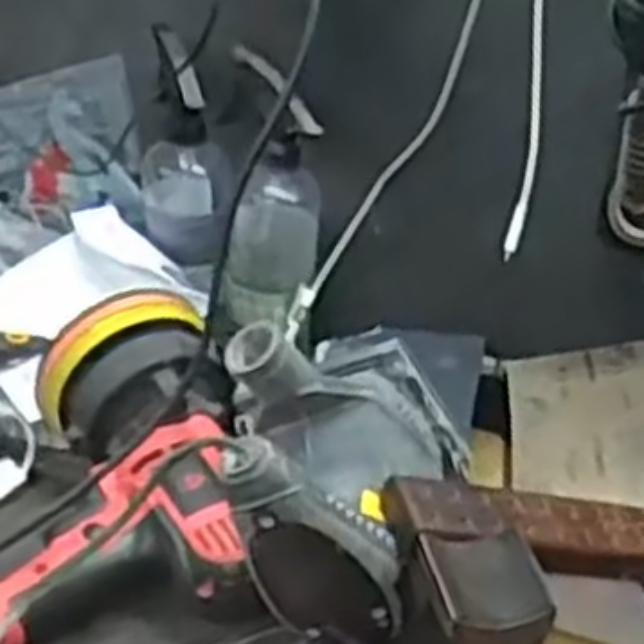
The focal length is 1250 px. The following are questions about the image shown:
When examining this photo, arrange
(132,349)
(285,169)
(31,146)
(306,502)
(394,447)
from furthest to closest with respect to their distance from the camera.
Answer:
(31,146)
(285,169)
(132,349)
(394,447)
(306,502)

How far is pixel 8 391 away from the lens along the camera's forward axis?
0.890 m

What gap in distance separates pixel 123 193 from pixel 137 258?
0.091 meters

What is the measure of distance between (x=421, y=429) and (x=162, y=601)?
18.5 centimetres

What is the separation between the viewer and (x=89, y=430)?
2.651 feet

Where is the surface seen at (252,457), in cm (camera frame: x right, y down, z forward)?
(-3.6, 7.1, 64.9)

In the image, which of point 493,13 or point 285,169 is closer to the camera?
point 493,13

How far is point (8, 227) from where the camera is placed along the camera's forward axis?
3.421 ft

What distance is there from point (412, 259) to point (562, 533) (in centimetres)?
28.5

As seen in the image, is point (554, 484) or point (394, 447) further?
point (554, 484)

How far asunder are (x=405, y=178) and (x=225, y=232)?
0.141 meters

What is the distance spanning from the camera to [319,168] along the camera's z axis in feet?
3.010

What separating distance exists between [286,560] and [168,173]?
386 millimetres

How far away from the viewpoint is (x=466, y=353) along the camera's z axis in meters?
0.917

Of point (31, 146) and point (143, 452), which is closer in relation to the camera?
point (143, 452)

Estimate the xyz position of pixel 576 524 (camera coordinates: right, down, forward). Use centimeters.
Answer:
(15.0, 12.0, 72.2)

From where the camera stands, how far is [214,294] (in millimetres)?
954

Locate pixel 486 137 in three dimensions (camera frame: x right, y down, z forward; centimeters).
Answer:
(11.4, -12.7, 86.2)

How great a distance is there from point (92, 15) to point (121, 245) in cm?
18.9

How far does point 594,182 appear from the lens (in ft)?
2.810

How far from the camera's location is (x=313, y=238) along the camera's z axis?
0.938 meters

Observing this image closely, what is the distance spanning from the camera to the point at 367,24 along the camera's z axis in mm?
875

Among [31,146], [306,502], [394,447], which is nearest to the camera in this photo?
[306,502]
